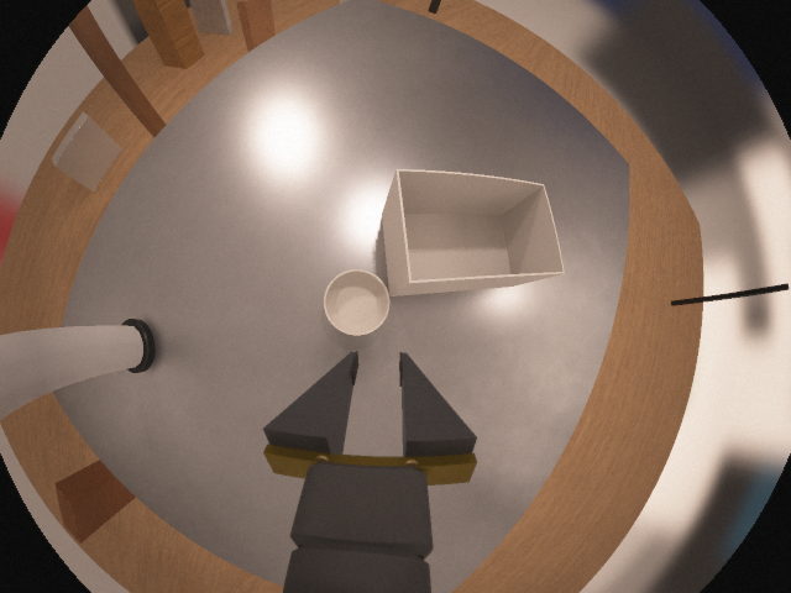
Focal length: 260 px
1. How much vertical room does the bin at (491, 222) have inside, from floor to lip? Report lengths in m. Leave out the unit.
0.120
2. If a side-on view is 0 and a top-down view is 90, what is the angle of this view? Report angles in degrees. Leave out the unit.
78
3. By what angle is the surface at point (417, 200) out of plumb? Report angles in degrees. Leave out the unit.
0
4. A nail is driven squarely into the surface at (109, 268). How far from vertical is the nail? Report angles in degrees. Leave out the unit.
0
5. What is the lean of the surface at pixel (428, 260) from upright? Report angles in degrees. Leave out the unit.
90
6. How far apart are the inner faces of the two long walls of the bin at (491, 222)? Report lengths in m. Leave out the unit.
0.122
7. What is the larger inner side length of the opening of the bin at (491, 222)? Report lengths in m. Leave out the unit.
0.204
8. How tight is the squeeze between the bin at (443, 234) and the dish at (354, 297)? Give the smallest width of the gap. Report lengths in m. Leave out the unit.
0.006
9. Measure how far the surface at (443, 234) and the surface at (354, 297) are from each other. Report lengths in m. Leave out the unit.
0.167
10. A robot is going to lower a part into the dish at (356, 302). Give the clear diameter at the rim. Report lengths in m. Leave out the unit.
0.080
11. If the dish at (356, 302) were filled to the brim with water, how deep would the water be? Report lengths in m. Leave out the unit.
0.028
